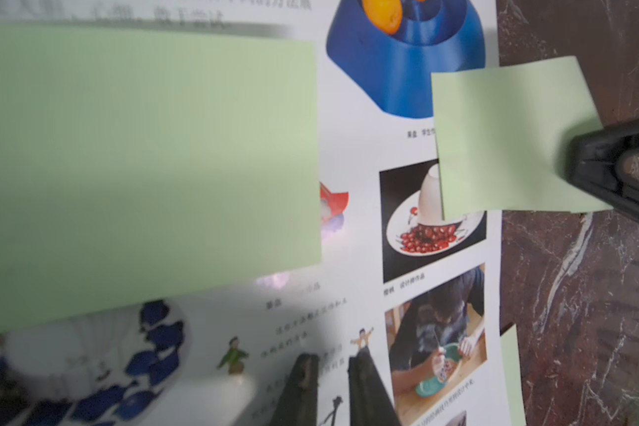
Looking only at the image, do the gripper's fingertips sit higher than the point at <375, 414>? yes
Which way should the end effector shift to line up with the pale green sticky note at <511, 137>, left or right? right
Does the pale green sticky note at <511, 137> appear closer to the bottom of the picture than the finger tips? no
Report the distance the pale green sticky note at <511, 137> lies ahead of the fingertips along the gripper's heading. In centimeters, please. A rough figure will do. 5
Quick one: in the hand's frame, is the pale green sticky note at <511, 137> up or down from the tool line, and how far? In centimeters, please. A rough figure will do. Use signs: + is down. -4
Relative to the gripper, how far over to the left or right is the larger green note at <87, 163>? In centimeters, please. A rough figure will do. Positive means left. 5
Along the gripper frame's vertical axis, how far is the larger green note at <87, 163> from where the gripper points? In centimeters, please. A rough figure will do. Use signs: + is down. -6
